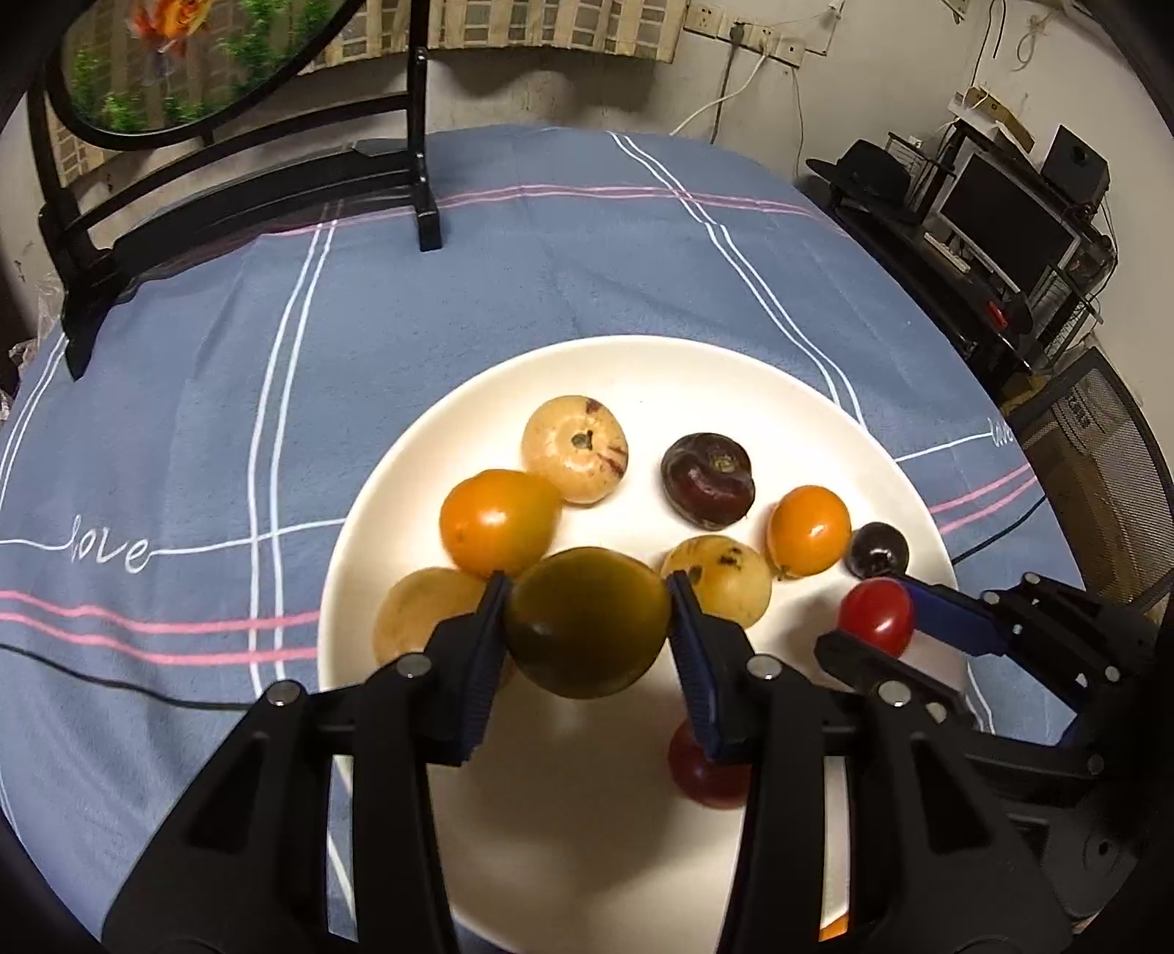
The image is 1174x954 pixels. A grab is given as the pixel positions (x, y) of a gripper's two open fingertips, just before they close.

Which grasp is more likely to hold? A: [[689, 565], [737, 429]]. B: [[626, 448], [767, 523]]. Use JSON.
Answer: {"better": "A", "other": "blocked"}

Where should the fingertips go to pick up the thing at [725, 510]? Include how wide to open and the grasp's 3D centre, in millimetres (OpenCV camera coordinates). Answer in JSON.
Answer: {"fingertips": [[683, 420], [712, 564]], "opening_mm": 68, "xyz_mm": [46, 8, 185]}

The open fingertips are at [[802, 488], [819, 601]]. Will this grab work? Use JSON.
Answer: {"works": true}

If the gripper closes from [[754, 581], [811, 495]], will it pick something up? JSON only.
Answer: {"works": true}

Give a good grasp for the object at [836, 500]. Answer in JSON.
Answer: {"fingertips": [[758, 488], [833, 596]]}

